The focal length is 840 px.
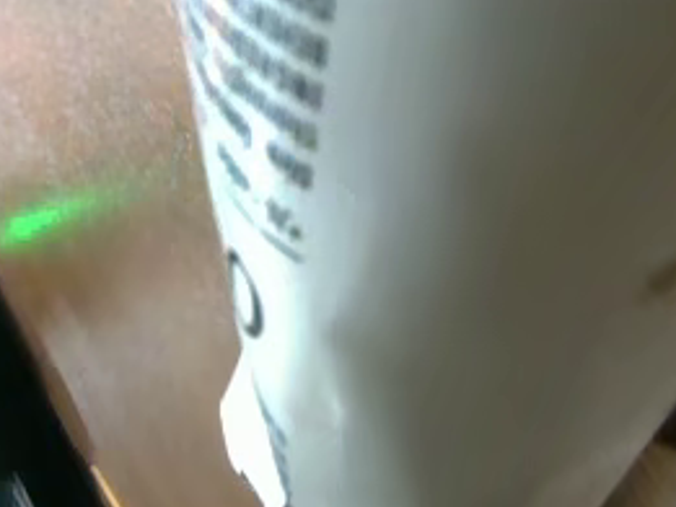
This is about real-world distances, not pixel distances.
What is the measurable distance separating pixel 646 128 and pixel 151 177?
0.146 m

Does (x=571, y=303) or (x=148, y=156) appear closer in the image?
(x=571, y=303)

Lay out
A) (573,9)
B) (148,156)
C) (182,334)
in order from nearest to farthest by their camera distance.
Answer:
(573,9)
(148,156)
(182,334)

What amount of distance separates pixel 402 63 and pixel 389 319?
0.061 ft

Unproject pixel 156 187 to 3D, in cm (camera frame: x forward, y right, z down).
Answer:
(17.9, -3.7, -1.4)

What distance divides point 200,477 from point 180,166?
91 millimetres

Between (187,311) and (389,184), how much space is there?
0.142m

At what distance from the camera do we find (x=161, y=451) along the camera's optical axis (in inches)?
9.48

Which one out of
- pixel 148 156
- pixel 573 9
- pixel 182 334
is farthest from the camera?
pixel 182 334

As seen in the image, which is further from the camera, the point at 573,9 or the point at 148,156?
the point at 148,156

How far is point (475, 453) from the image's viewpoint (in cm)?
6.3

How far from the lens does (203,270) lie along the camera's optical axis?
0.175 m

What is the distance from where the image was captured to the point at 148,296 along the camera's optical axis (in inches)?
8.13

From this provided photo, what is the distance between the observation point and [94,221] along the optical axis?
220mm

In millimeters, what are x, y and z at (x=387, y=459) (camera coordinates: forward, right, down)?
(65, 4, 15)

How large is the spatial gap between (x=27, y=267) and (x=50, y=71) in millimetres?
105

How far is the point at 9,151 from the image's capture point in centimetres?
26.5

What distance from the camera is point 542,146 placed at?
1.87 inches

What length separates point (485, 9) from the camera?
44 mm

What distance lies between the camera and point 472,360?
0.191 ft

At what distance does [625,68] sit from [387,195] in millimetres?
17

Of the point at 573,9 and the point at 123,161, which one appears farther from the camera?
the point at 123,161

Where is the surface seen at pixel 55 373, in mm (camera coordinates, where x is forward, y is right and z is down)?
(311, -98, 42)
